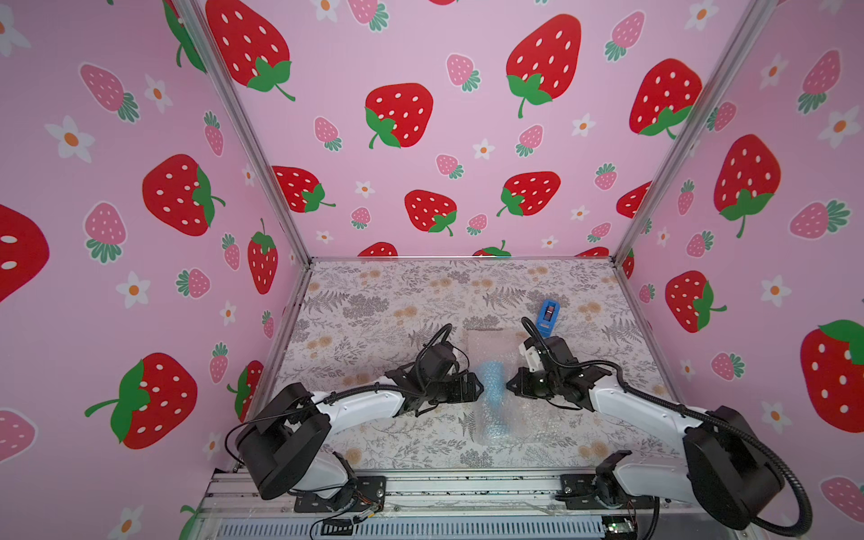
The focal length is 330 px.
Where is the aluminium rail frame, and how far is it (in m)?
(433, 492), 0.770 m
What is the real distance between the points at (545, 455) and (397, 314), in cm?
58.9
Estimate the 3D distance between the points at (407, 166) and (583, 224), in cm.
64.1
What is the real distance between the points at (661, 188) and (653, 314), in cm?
40.2
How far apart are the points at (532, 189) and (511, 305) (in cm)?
38.4
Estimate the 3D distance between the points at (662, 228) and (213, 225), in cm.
126.0
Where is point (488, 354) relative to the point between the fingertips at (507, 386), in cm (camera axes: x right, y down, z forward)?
-4.6, -7.9, 2.6
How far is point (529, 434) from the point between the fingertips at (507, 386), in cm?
13.0
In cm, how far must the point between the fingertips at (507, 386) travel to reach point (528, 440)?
14.0
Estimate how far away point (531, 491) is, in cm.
77.0
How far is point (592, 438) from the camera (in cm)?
83.6
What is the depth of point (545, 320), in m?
1.033
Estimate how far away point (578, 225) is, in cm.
116.0
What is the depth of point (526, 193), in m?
1.068
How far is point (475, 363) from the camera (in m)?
0.892
